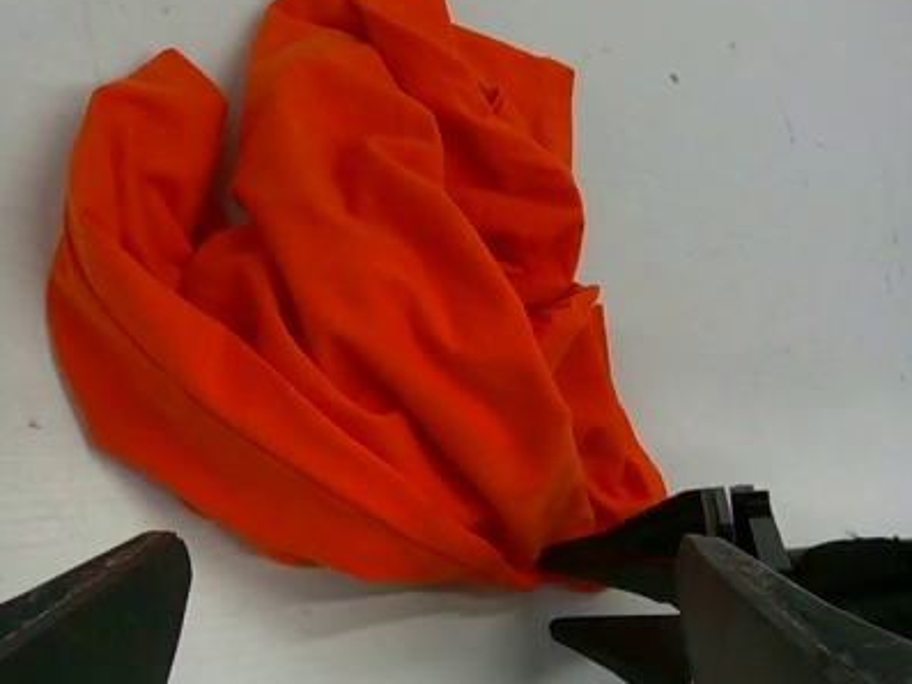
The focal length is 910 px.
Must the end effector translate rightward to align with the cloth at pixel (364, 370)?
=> No
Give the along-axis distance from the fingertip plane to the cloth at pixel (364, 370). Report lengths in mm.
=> About 142 mm, forward only.
